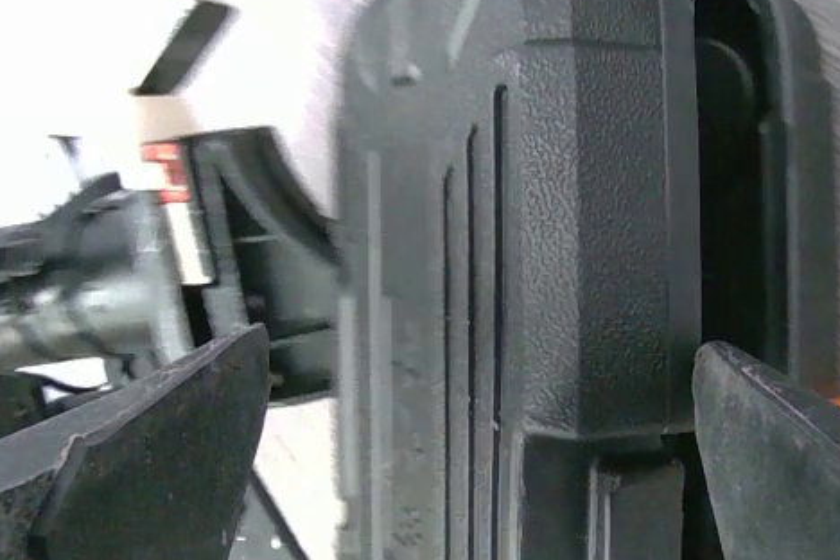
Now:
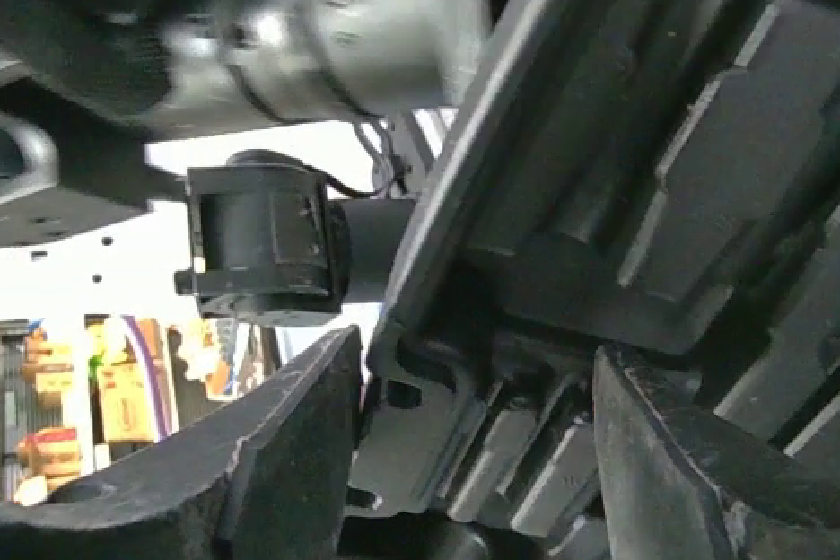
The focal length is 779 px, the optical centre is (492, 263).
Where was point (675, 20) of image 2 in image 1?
moved
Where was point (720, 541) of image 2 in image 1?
on the gripper
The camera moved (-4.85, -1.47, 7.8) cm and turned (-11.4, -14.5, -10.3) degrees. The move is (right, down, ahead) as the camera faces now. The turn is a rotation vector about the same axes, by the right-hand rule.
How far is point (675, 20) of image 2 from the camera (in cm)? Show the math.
In image 1: it moved, so can't triangulate
Depth ≈ 11.0 cm
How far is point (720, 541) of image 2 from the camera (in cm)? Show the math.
In image 1: it moves with the camera, so can't triangulate
Depth ≈ 6.7 cm
